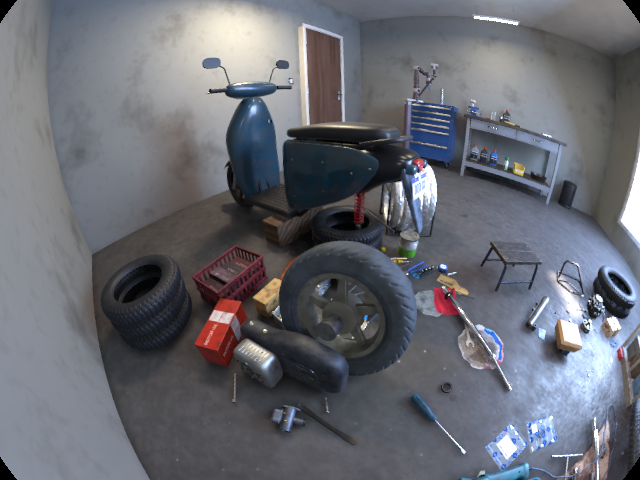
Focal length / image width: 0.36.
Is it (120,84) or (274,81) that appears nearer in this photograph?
(120,84)

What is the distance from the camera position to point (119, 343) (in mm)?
738

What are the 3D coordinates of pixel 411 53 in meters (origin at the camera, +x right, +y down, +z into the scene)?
(1.501, -3.059, 2.753)

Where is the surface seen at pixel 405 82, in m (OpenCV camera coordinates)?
(1.431, -2.637, 3.101)

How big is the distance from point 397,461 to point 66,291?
4.846ft

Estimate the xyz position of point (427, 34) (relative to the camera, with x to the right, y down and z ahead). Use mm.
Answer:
(1714, -3276, 2400)

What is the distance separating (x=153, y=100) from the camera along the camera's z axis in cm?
142.2

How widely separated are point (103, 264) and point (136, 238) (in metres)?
0.397

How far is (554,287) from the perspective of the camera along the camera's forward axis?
0.904 meters

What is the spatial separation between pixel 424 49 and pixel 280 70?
7.823ft

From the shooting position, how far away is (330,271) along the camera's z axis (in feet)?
2.051

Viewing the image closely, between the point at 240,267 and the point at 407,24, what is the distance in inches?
171.32

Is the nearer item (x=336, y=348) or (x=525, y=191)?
(x=336, y=348)

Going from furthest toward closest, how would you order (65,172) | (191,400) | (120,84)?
(120,84) → (65,172) → (191,400)

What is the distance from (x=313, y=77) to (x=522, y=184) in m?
3.496

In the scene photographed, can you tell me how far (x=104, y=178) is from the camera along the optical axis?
132.5 centimetres

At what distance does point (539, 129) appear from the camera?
6.679 feet

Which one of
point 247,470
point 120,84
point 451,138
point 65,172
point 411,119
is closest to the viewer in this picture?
point 247,470

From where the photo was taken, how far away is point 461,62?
7.702 ft

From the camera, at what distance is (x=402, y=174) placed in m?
0.856

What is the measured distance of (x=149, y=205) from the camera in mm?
1761

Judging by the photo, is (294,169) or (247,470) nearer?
(247,470)

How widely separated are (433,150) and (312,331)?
10.761ft
